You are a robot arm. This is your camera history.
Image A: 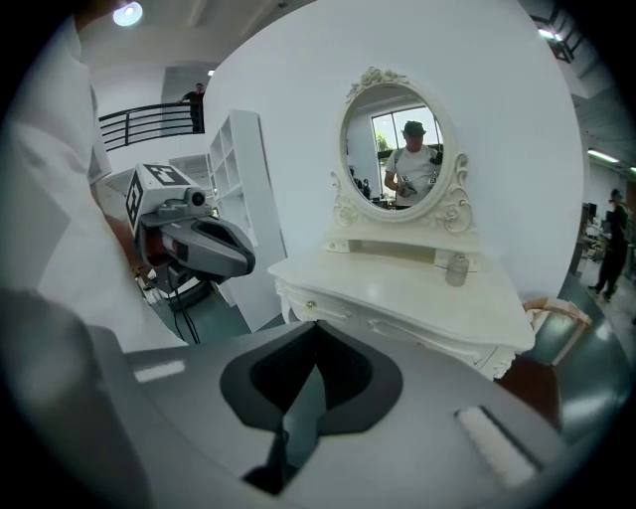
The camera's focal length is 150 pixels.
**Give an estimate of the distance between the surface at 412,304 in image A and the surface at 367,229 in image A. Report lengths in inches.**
18.7 inches

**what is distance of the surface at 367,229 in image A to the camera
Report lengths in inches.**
30.2 inches

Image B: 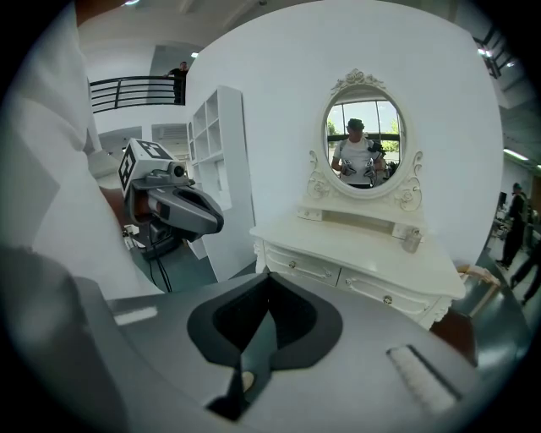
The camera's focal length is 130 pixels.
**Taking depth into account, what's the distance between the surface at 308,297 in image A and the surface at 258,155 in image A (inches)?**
50.0 inches

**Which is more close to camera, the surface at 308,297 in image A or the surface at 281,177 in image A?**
the surface at 308,297 in image A

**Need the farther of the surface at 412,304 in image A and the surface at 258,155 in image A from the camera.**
the surface at 258,155 in image A

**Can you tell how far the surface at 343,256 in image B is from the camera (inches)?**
17.7 inches

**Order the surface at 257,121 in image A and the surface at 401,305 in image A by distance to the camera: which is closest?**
the surface at 401,305 in image A

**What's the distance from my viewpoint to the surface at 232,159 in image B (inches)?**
45.5 inches

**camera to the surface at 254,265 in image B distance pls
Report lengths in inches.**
60.4 inches

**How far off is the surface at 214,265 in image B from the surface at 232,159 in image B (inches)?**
42.2 inches

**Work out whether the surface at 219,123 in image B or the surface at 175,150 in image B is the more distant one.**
the surface at 175,150 in image B

